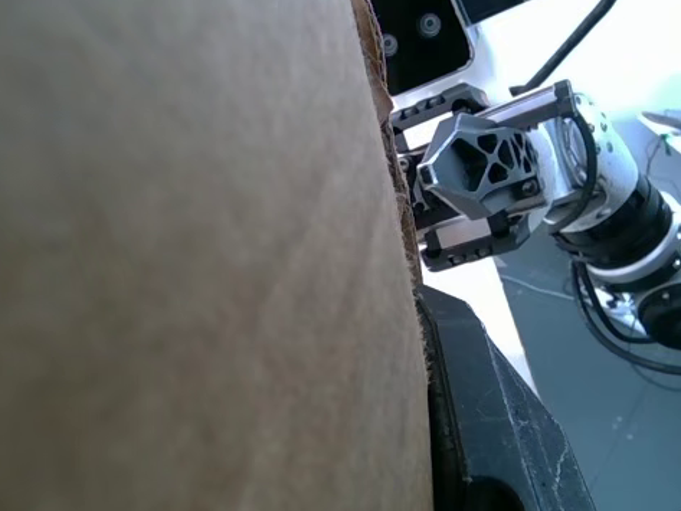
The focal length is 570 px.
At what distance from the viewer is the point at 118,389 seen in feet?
0.120

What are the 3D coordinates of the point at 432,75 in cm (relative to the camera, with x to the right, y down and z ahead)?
(3.3, -6.5, 20.2)

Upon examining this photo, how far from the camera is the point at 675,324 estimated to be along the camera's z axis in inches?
13.32

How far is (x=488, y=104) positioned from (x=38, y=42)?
7.08 inches

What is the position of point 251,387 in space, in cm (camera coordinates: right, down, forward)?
(-0.7, 1.1, 4.5)

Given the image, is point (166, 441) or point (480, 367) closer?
point (166, 441)

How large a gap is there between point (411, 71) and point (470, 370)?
159mm

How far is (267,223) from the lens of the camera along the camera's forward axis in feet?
0.163

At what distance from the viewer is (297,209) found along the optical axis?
0.177 feet

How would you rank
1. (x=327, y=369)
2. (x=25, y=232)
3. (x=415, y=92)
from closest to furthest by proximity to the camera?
(x=25, y=232) < (x=327, y=369) < (x=415, y=92)

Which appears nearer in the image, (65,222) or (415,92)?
(65,222)

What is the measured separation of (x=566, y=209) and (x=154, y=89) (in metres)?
0.286

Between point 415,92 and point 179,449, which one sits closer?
point 179,449

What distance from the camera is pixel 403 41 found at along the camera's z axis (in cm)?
20.2

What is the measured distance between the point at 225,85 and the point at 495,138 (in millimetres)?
138

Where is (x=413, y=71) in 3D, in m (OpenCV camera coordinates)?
(0.027, -0.067, 0.204)

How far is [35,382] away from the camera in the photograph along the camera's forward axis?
0.034 meters

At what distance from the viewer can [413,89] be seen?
8.15 inches

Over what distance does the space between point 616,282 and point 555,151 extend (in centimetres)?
13.5

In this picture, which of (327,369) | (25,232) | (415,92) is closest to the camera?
(25,232)

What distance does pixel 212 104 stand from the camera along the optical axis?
0.046m

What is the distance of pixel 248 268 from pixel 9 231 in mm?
18

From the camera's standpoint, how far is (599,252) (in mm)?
331
